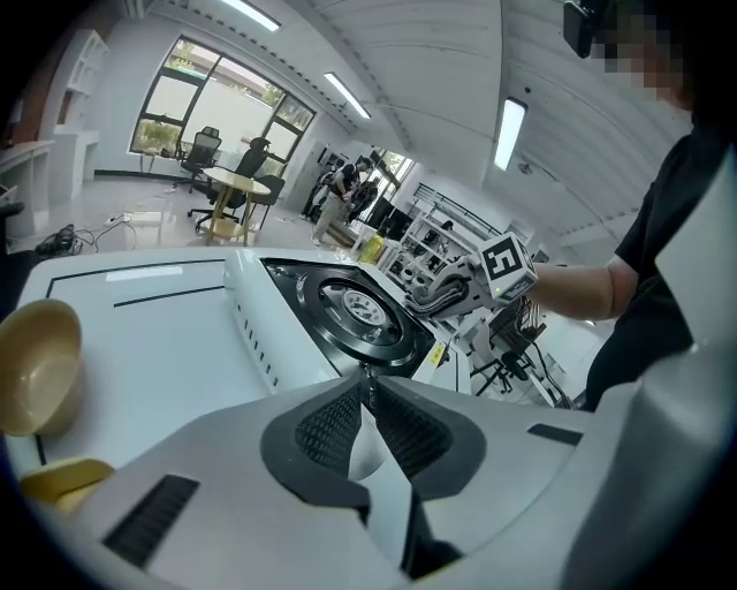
The surface at [508, 266] lies at roughly 0.206 metres from the camera.
Between the surface at [392, 149] and the surface at [454, 289], the one lying at greater depth is the surface at [392, 149].
Along the camera's viewing axis, the surface at [481, 175] is 2.613 metres out.
